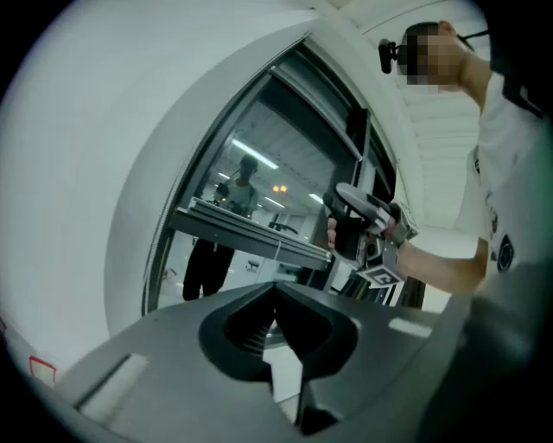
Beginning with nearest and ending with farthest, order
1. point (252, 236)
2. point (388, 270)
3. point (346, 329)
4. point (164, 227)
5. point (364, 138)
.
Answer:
point (346, 329) → point (388, 270) → point (164, 227) → point (252, 236) → point (364, 138)

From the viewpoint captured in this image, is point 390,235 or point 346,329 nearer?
point 346,329

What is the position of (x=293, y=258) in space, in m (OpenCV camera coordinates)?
(0.088, 0.169, 0.575)

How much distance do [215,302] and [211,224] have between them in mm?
385

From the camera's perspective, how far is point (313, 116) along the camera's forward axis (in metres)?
0.564

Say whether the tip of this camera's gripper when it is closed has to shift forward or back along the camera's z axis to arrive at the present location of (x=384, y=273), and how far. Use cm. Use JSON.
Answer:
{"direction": "forward", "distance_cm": 4.4}

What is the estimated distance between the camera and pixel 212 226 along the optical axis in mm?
407

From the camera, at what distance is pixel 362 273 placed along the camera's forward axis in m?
0.187

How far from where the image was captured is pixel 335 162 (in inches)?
28.90

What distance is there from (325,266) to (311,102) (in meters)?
0.870

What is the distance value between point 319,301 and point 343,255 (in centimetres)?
17.2

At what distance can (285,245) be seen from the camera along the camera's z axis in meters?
0.547

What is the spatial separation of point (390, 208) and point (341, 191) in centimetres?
10.0

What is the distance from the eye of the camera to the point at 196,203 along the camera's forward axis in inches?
14.71

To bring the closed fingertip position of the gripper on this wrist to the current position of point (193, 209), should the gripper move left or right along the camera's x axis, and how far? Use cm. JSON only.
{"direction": "left", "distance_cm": 26.0}

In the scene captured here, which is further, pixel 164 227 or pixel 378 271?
pixel 164 227

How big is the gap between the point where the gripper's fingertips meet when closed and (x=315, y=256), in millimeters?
580

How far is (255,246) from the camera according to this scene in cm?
48.5

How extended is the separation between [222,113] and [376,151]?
1.576m

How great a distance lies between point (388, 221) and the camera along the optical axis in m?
0.170

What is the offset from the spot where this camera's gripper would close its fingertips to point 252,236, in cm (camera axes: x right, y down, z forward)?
(-8.6, 0.4, 36.6)

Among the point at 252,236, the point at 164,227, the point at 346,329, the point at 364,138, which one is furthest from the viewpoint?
the point at 364,138

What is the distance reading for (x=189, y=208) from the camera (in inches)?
14.28

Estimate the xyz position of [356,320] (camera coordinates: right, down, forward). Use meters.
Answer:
(0.037, 0.044, 0.044)

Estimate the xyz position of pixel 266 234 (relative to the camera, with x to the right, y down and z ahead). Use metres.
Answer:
(-0.029, 0.050, 0.504)

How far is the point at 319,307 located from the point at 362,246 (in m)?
0.186
